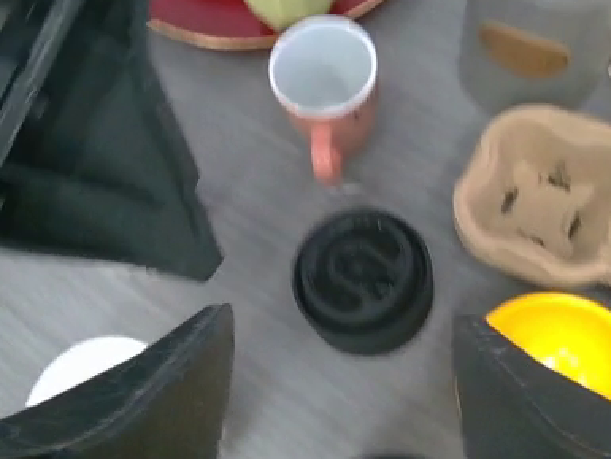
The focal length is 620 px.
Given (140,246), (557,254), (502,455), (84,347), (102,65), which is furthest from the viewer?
(557,254)

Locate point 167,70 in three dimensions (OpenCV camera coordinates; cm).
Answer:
(-11.0, -12.7, 51.5)

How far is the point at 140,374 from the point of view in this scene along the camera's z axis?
102mm

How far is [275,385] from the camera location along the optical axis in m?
0.419

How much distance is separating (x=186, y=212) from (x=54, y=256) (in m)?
0.040

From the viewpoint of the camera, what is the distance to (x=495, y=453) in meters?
0.102

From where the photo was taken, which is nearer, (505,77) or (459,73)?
(505,77)

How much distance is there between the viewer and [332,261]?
390 mm

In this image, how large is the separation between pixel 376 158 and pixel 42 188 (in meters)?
0.313

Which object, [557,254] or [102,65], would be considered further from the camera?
[557,254]

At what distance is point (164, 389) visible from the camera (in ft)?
0.317

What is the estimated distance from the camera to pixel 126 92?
17.2 cm

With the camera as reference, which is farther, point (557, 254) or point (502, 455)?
point (557, 254)

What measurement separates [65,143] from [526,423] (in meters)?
0.142

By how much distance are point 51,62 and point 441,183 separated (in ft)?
1.102

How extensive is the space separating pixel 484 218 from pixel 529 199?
42 mm

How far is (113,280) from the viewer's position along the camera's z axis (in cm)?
46.3

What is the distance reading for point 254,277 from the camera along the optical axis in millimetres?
446

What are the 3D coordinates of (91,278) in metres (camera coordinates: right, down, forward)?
(-0.156, 0.037, 0.466)

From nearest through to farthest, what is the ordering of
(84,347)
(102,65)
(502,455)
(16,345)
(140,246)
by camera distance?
(502,455) < (102,65) < (140,246) < (84,347) < (16,345)

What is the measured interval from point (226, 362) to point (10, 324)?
377 millimetres

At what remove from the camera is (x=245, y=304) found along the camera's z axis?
0.441 meters

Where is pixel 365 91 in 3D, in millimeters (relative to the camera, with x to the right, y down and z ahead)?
(37, -84, 381)
